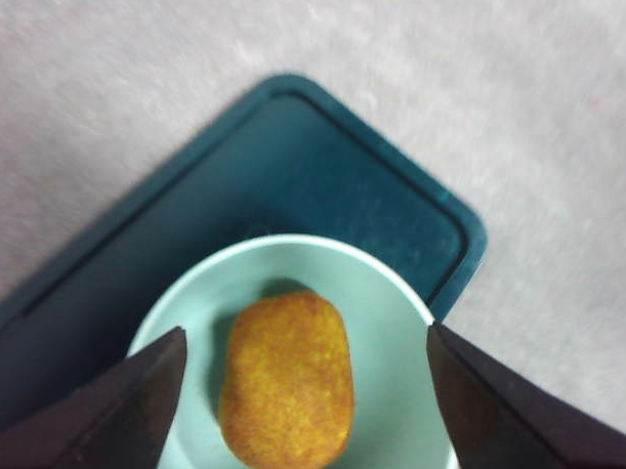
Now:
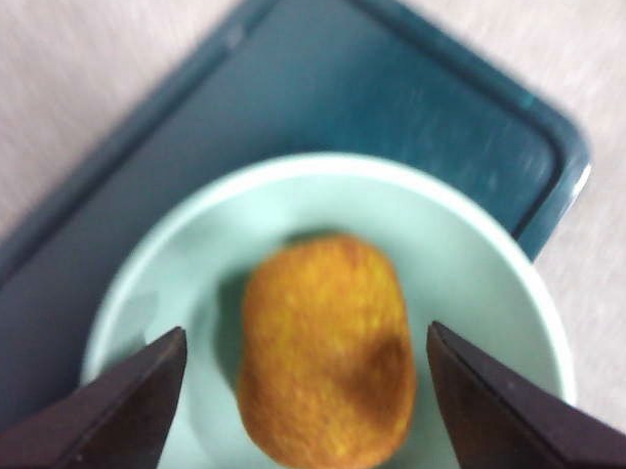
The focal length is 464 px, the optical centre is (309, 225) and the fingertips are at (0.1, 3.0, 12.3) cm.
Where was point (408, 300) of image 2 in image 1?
[351, 340]
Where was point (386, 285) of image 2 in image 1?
[336, 328]
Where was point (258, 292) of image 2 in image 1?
[242, 329]
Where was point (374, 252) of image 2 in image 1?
[328, 303]
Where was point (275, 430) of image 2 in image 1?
[250, 435]
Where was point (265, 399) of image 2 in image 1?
[244, 412]
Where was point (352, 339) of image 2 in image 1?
[310, 367]
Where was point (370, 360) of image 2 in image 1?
[323, 384]
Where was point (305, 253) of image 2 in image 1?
[279, 302]
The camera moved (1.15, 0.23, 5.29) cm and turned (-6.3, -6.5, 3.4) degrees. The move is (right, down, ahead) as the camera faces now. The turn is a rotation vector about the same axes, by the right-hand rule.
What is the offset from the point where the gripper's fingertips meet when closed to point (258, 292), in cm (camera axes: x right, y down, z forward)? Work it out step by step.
Same point in image 1: (242, 329)
Lens distortion: small
Corrected for the turn = (242, 329) rotated by (6.3, 6.5, -3.4) degrees = (300, 278)
Shift in x = 300 - 258 = 42 px
Pixels from centre = 300 - 309 = -9 px
Depth = (focal length * move right - pixels from centre * move ahead) / shift = (464 * 1.15 - (-9) * 5.29) / 42 = (533.6 - (-47.61)) / 42 = 581.21 / 42 = 13.8 cm
Right of the camera = (x - centre x) * depth / focal length = (258 - 309) * 13.8 / 464 = -1.5 cm
Down from the camera = (y - centre y) * depth / focal length = (292 - 225) * 13.8 / 464 = 2.0 cm
From the fingertips = (right, down, depth) - fingertips = (-1.5, 2.0, 13.8) - (0.1, 3.0, 12.3) = (-1.6, -1.0, 1.5) cm
If I closed now, would that point be between the fingertips? no
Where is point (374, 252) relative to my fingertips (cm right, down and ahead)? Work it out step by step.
Same point in image 1: (328, 303)
Lens distortion: small, but the point shifts too little to triangulate reliably
Estimated depth: about 15.0 cm
Right of the camera = (x - centre x) * depth / focal length = (374 - 309) * 15.0 / 464 = 2.1 cm
Down from the camera = (y - centre y) * depth / focal length = (252 - 225) * 15.0 / 464 = 0.9 cm
From the fingertips = (right, down, depth) - fingertips = (2.1, 0.9, 15.0) - (0.1, 3.0, 12.3) = (2.0, -2.1, 2.7) cm
If I closed now, would that point be between the fingertips? no
